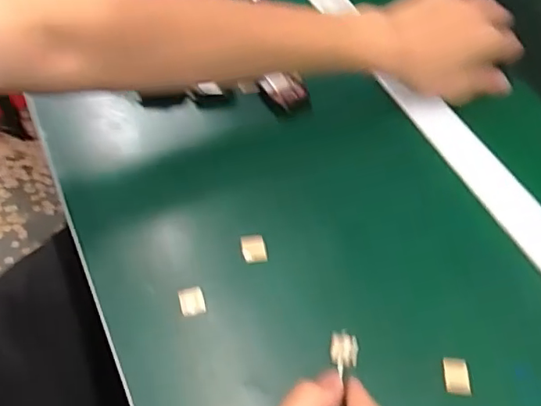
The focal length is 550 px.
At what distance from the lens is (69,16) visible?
34.3 centimetres

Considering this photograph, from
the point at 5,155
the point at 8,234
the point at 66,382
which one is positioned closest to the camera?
the point at 66,382

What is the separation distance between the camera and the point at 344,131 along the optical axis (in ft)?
1.573

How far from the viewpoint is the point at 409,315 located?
1.593ft

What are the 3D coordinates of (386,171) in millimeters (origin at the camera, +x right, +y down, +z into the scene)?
(101, -28, 478)

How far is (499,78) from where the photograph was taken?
0.504m

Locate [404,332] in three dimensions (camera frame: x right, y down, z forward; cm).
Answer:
(11.9, 11.5, 48.6)

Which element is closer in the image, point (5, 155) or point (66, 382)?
point (66, 382)

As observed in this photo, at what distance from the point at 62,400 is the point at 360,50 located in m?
0.384

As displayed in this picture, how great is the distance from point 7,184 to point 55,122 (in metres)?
0.537

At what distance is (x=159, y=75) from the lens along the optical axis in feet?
1.282

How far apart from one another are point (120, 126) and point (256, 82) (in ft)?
1.577

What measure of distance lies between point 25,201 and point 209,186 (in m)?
0.948

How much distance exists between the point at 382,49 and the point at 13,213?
1112 millimetres

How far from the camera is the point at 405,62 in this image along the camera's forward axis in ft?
1.459

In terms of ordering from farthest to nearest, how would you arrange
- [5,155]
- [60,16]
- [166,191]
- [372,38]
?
1. [5,155]
2. [166,191]
3. [372,38]
4. [60,16]

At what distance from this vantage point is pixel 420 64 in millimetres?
452

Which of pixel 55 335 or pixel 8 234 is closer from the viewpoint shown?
pixel 55 335

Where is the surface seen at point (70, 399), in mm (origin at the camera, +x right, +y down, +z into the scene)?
(-173, 170, 474)

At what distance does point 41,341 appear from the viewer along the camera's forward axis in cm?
50.2

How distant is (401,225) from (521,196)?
0.329 ft

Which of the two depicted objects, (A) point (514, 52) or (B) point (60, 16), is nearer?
(B) point (60, 16)

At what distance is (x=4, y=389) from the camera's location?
0.464 m
